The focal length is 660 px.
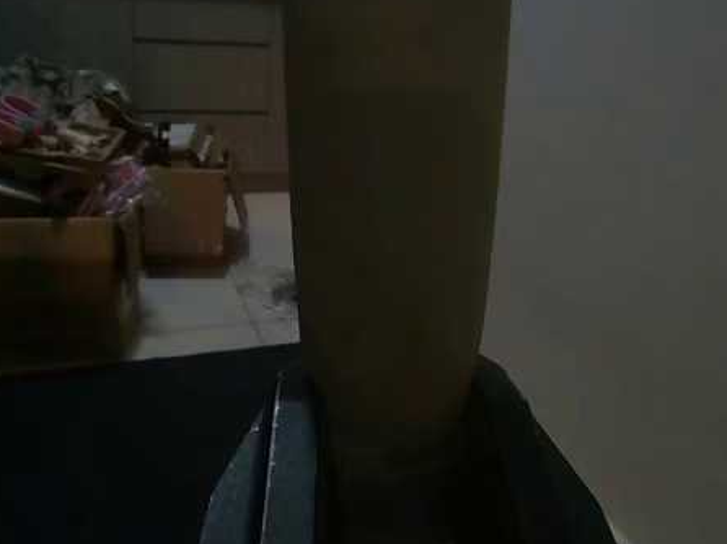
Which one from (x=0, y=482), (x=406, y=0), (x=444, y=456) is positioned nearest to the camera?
(x=406, y=0)

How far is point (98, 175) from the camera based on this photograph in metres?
1.198

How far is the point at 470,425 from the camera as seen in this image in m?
0.089

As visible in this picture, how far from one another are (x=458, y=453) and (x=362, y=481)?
13 millimetres

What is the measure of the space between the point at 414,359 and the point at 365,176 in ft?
0.077

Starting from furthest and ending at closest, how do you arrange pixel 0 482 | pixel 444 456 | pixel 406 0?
1. pixel 0 482
2. pixel 444 456
3. pixel 406 0

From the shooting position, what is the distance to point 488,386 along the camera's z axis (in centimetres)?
8.9

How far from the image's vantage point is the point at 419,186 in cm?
7.2

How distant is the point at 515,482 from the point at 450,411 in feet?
0.048

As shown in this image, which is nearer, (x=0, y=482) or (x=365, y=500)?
(x=365, y=500)

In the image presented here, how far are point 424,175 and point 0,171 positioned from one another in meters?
1.274

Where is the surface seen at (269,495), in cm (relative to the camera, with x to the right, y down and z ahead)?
(-1.0, 2.4, 7.0)

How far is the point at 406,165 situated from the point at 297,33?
0.019 meters

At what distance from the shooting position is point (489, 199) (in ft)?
0.257

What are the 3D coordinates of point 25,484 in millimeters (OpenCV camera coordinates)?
(-464, 292, 896)

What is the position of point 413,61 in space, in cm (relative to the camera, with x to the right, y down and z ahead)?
(0.5, -2.1, 6.6)

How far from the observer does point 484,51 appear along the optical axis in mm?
69

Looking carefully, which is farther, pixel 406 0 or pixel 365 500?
pixel 365 500

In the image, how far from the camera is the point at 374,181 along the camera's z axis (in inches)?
2.81

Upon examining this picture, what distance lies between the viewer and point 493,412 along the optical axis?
0.084 metres

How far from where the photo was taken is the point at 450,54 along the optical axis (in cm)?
6.7

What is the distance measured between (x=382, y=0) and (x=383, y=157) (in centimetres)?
1.6
